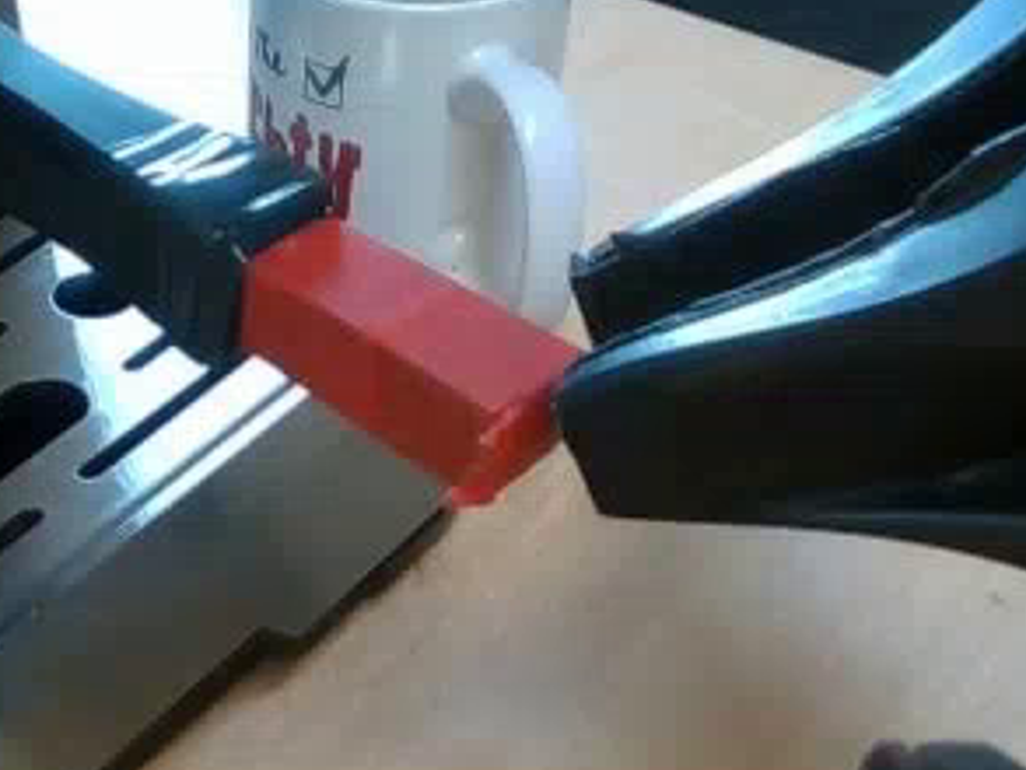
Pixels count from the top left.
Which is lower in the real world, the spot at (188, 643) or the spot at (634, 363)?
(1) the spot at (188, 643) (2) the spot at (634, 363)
(1)

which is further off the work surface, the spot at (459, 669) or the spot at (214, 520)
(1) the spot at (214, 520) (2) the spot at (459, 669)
(1)

